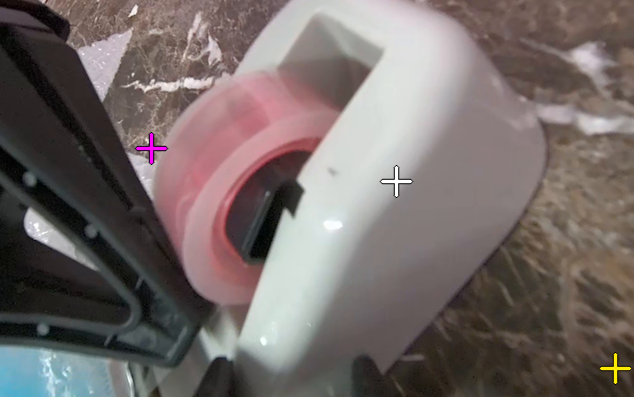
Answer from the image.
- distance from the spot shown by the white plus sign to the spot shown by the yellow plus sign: 5.6 cm
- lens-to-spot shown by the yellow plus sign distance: 8.8 cm
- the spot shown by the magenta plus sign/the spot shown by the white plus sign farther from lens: the spot shown by the magenta plus sign
